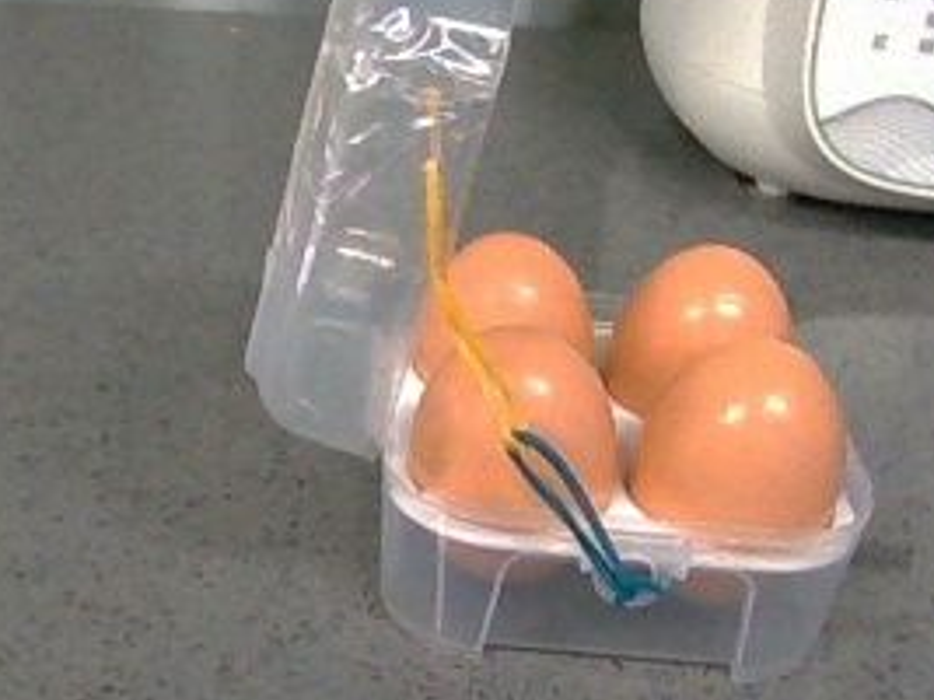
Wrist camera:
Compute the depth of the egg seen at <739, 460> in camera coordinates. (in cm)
Close to 26.4 cm.
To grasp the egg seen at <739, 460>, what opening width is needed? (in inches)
Best guess: 1.5 in.
